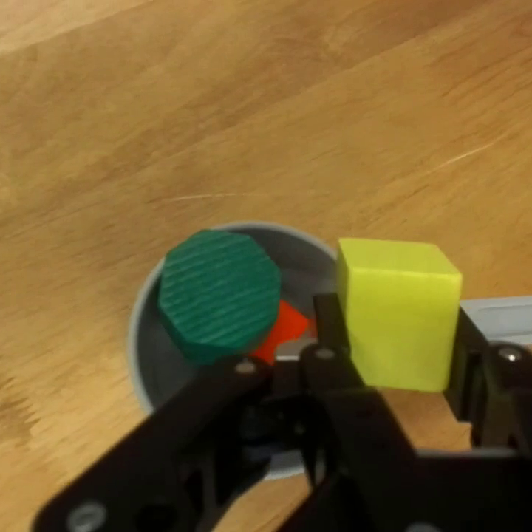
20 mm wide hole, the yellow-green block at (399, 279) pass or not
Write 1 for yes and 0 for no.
0
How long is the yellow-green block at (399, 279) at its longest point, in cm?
4.3 cm
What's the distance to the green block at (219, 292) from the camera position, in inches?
6.6 in
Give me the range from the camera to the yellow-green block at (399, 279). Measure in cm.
14.2 cm
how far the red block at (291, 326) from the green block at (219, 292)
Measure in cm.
4.7 cm
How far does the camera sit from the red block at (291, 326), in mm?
205 mm
